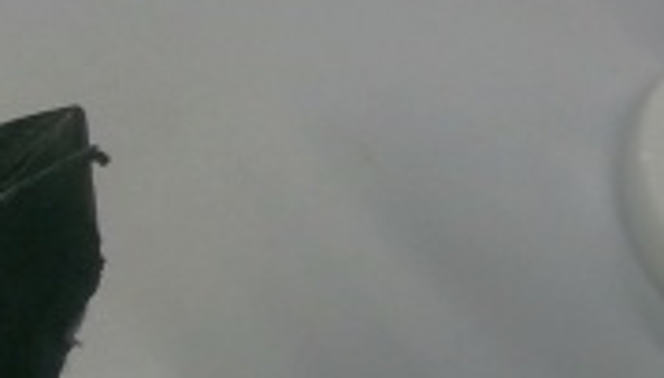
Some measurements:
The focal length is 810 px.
The spot at (x=157, y=127) and the spot at (x=168, y=320) differ in depth, and the closer of them is the spot at (x=168, y=320).
A straight line from the spot at (x=550, y=305) to the spot at (x=105, y=283) would be five inches long.
In camera coordinates, the spot at (x=476, y=361) has a depth of nine inches.
The actual distance between the spot at (x=654, y=12) and the spot at (x=157, y=127) is close to eight inches.
The photo places the spot at (x=105, y=283) at a depth of ten inches.
The distance from the camera to the spot at (x=550, y=305) is ten inches.
